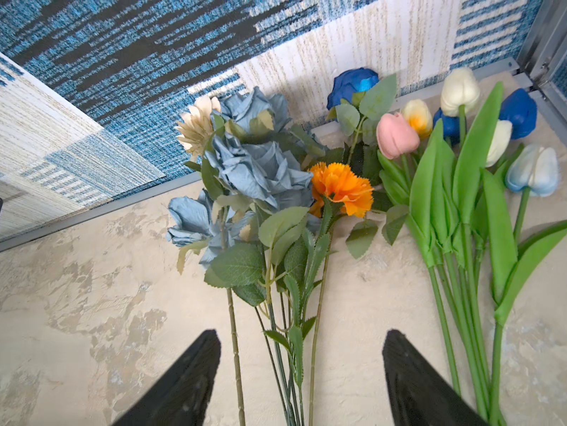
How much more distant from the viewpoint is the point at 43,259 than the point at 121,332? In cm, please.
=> About 13.9 cm.
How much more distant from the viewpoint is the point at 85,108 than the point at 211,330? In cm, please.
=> About 23.5 cm.
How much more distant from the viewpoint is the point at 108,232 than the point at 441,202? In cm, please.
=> About 22.7 cm.
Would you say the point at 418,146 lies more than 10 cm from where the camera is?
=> Yes.
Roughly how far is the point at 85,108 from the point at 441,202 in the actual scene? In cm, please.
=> About 43.3 cm.
